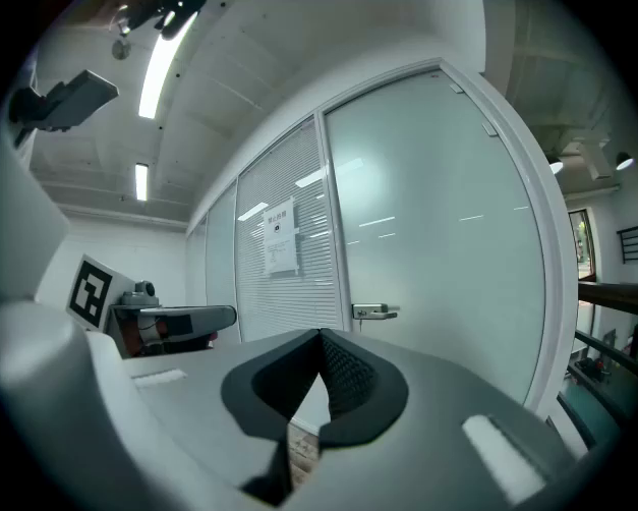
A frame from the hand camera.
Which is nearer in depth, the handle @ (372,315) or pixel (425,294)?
pixel (425,294)
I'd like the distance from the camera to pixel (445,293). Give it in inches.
19.4 inches
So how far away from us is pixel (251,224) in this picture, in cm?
125.2 centimeters
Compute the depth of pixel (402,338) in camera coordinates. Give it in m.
0.576 meters
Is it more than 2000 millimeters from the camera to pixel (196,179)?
yes
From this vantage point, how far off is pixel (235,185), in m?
1.552 meters
